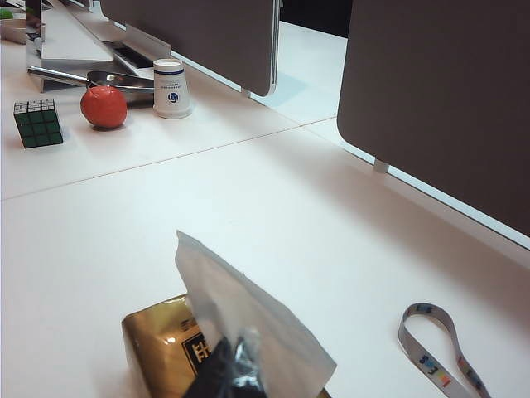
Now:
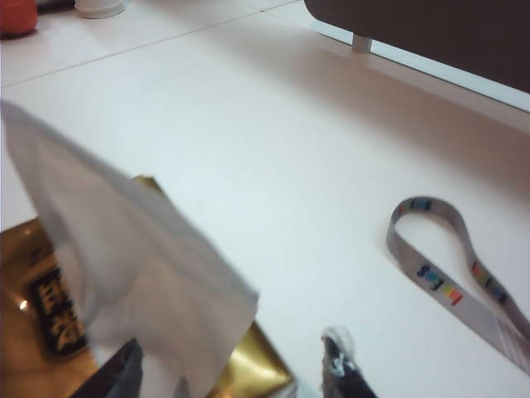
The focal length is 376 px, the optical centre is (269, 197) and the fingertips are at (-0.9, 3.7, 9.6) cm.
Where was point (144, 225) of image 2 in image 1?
[266, 315]
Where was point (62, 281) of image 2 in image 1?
[207, 343]
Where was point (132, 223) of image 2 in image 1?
[258, 313]
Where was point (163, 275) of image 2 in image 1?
[274, 346]
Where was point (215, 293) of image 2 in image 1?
[307, 362]
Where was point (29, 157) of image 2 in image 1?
[194, 267]
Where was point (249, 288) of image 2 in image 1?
[328, 358]
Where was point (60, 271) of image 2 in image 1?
[204, 337]
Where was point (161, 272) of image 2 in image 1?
[273, 346]
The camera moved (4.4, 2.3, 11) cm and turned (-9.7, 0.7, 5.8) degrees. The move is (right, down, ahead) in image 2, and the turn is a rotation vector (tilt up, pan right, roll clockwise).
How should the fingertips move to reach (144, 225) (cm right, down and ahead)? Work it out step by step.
Match in image 1: (266, 315)
Lens distortion: small
With the camera's turn undone = (266, 315) rotated by (9.7, -0.7, -5.8) degrees = (270, 248)
Disparity in x = 270 − 144 = 126 px
Pixels from centre = 270 − 269 = 1 px
Depth = (focal length × move right − pixels from centre × move ahead) ÷ disparity = (376 × 4.4 − 1 × 11) ÷ 126 = (1654.4 − 11) ÷ 126 = 1643.4 ÷ 126 = 13.0 cm
Right of the camera = (x − centre x) × depth ÷ focal length = (144 − 269) × 13.0 ÷ 376 = -4.3 cm
Down from the camera = (y − centre y) × depth ÷ focal length = (225 − 197) × 13.0 ÷ 376 = 1.0 cm
Offset = (right, down, depth) − fingertips = (-4.3, 1.0, 13.0) − (-0.9, 3.7, 9.6) = (-3.4, -2.7, 3.4) cm
Between the fingers? no
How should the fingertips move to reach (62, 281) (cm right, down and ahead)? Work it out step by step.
Match in image 1: (207, 343)
Lens distortion: small
With the camera's turn undone = (207, 343) rotated by (9.7, -0.7, -5.8) degrees = (217, 279)
Disparity in x = 217 − 62 = 155 px
Pixels from centre = 217 − 269 = -52 px
Depth = (focal length × move right − pixels from centre × move ahead) ÷ disparity = (376 × 4.4 − (-52) × 11) ÷ 155 = (1654.4 − (-572)) ÷ 155 = 2226.4 ÷ 155 = 14.4 cm
Right of the camera = (x − centre x) × depth ÷ focal length = (62 − 269) × 14.4 ÷ 376 = -7.9 cm
Down from the camera = (y − centre y) × depth ÷ focal length = (281 − 197) × 14.4 ÷ 376 = 3.2 cm
Offset = (right, down, depth) − fingertips = (-7.9, 3.2, 14.4) − (-0.9, 3.7, 9.6) = (-7.0, -0.5, 4.8) cm
Between the fingers? no
